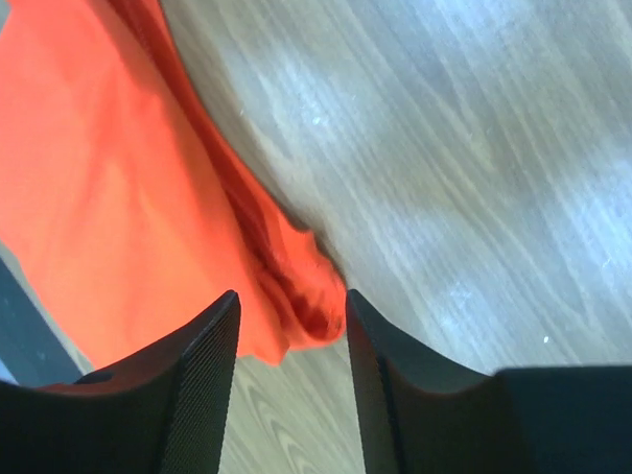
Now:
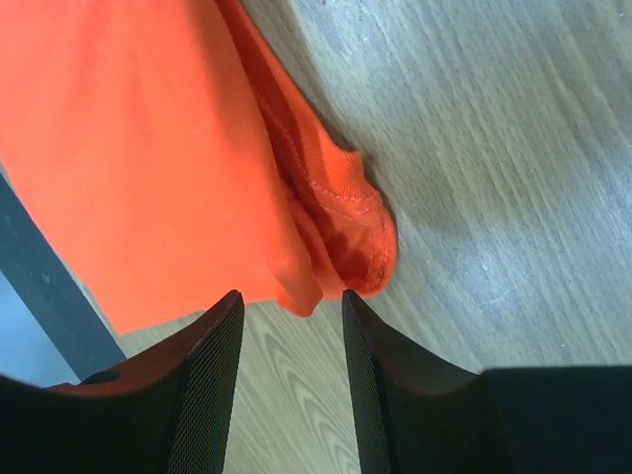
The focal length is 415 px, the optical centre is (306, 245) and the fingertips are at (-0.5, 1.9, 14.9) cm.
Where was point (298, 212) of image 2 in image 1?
[267, 280]
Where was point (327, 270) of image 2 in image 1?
[294, 325]
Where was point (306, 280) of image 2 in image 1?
[277, 334]
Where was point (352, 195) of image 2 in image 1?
[308, 264]
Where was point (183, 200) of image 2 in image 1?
[173, 276]
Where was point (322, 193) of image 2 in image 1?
[285, 264]
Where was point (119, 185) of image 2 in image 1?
[118, 266]
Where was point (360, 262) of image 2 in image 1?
[321, 316]
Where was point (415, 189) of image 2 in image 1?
[357, 256]
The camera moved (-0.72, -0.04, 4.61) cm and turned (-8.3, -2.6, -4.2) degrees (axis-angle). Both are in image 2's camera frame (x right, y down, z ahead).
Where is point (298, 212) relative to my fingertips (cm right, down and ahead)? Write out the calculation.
Same point in image 1: (267, 280)
Lens distortion: small
With the camera's turn undone = (267, 280) rotated by (8.3, 2.6, 4.2) degrees = (286, 218)
Disparity in x = 286 - 298 = -12 px
Pixels from centre = 286 - 306 = -20 px
Depth = (focal length × move right - pixels from centre × move ahead) / disparity = (415 × (-0.72) - (-20) × 4.61) / (-12) = (-298.8 - (-92.2)) / (-12) = -206.6 / (-12) = 17.2 cm
Right of the camera = (x - centre x) × depth / focal length = (298 - 306) × 17.2 / 415 = -0.3 cm
Down from the camera = (y - centre y) × depth / focal length = (212 - 245) × 17.2 / 415 = -1.4 cm
From the fingertips = (right, down, depth) - fingertips = (-0.3, -1.4, 17.2) - (-0.5, 1.9, 14.9) = (0.2, -3.3, 2.3) cm
Would closing now pinch that exact spot? no
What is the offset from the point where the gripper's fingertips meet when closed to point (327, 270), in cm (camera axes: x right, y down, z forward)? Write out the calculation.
Same point in image 1: (294, 325)
Lens distortion: small
With the camera's turn undone = (294, 325) rotated by (8.3, 2.6, 4.2) degrees = (309, 264)
Disparity in x = 309 - 327 = -18 px
Pixels from centre = 309 - 306 = 3 px
Depth = (focal length × move right - pixels from centre × move ahead) / disparity = (415 × (-0.72) - 3 × 4.61) / (-18) = (-298.8 - 13.83) / (-18) = -312.63 / (-18) = 17.4 cm
Right of the camera = (x - centre x) × depth / focal length = (327 - 306) × 17.4 / 415 = 0.9 cm
Down from the camera = (y - centre y) × depth / focal length = (270 - 245) × 17.4 / 415 = 1.0 cm
From the fingertips = (right, down, depth) - fingertips = (0.9, 1.0, 17.4) - (-0.5, 1.9, 14.9) = (1.4, -0.9, 2.5) cm
Would closing now pinch that exact spot? no
